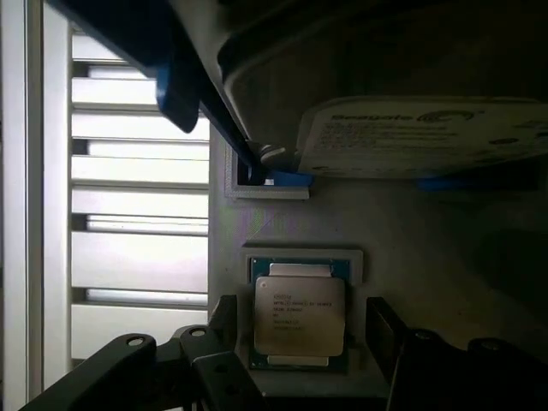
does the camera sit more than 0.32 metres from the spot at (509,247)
no

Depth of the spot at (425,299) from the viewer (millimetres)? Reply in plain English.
Along the camera's viewing axis, the spot at (425,299) is 167 millimetres out.

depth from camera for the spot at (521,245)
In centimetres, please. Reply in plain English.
The z-distance from the camera to the spot at (521,245) is 16 centimetres.

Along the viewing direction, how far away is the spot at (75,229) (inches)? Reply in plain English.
The spot at (75,229) sits 7 inches from the camera.

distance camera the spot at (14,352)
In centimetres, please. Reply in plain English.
The estimated depth of the spot at (14,352) from the camera is 18 centimetres.

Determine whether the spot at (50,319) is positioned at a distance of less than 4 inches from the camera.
no

